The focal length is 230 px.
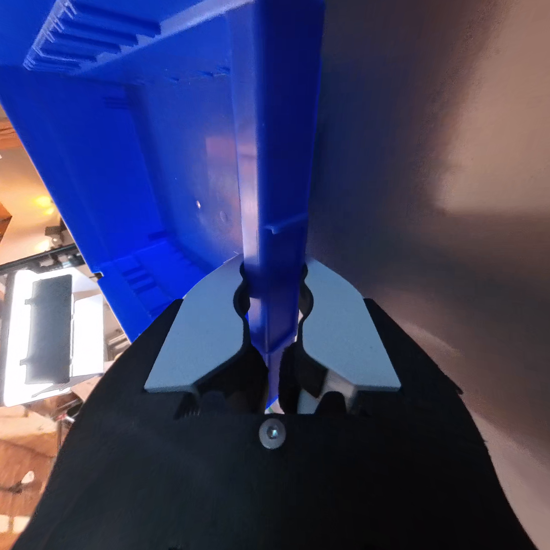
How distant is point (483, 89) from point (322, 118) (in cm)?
6.5

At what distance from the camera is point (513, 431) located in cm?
9.9

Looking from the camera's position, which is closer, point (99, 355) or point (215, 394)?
point (215, 394)

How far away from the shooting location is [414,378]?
2.52 inches

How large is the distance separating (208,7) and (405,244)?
109mm

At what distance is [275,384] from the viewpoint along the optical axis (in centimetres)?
14.8

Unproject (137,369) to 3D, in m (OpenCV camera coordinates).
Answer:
(-0.040, 0.027, 0.067)

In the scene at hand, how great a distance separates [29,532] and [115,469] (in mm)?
15

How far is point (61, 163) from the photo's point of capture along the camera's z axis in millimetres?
234

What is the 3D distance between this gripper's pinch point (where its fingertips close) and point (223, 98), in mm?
99

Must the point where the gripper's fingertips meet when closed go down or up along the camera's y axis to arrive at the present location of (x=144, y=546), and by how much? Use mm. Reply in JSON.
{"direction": "down", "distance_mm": 53}

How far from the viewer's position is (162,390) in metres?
0.062

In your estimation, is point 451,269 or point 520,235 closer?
point 520,235

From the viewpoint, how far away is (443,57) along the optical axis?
7.1 centimetres

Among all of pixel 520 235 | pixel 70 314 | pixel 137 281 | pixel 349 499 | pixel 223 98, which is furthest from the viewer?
pixel 70 314

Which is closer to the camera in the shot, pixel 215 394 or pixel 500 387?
pixel 215 394

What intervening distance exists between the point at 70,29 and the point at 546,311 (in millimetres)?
220

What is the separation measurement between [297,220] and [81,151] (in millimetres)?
276

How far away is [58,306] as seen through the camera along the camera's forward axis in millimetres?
498

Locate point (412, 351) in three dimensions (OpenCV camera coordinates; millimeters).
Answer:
(43, 24, 71)

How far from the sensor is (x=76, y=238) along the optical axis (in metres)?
0.266

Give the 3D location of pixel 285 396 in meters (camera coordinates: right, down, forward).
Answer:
(0.005, 0.061, 0.115)

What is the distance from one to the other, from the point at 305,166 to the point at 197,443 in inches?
3.53

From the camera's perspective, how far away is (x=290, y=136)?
7.7 cm

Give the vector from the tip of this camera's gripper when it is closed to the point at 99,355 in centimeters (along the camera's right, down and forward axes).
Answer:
(-47.5, 22.9, 48.3)

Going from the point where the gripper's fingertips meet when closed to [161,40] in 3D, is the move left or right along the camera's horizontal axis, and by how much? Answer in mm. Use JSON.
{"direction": "left", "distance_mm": 47}

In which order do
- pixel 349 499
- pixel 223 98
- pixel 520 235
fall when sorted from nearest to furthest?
pixel 349 499, pixel 520 235, pixel 223 98
